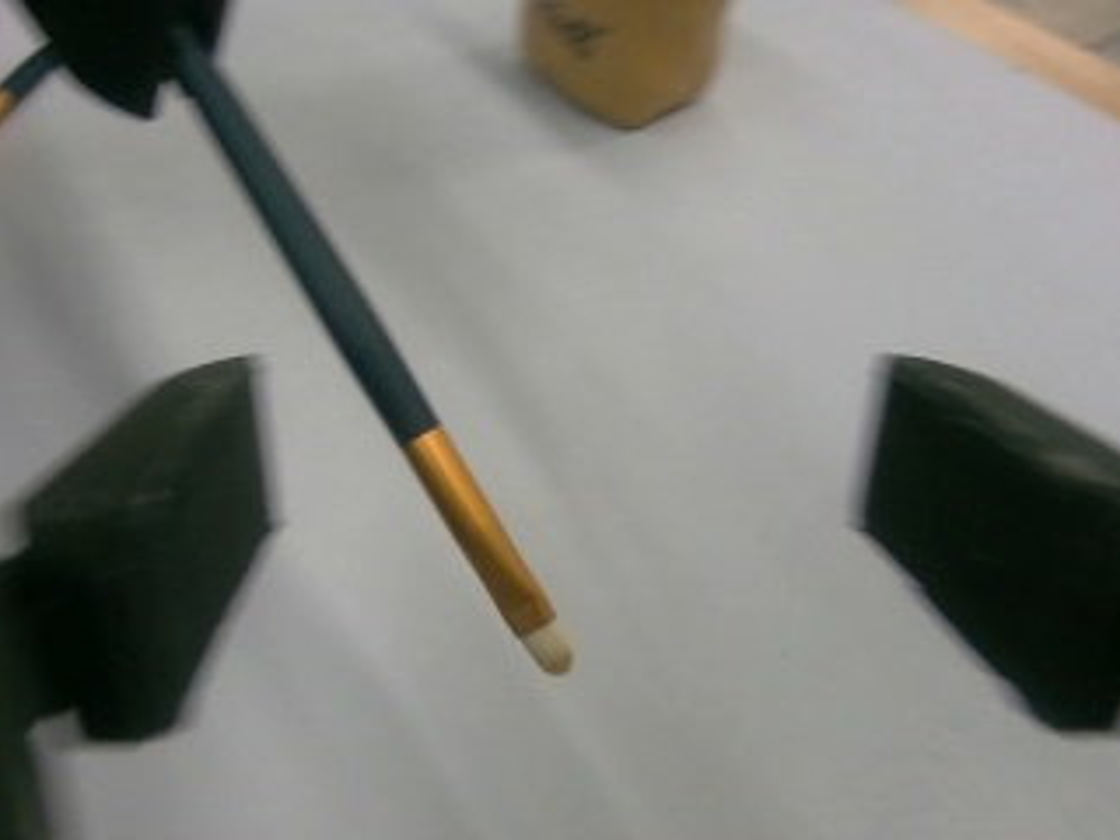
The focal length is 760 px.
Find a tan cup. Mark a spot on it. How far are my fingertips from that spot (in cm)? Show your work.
Where the fingertips would meet: pixel (573, 464), depth ≈ 11.2 cm
Tan cup: pixel (624, 54), depth ≈ 28.7 cm
Ahead = object depth − fingertip depth = 28.7 − 11.2 = 17.5 cm
Right of the fingertips ≈ 3.3 cm
Down from the fingertips ≈ -14.5 cm
Straight-line distance = √(ahead² + right² + down²) = √(17.5² + 3.3² + (-14.5)²) = 23.0 cm
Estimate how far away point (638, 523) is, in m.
0.208
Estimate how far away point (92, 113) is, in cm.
29.9
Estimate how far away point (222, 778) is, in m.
0.165
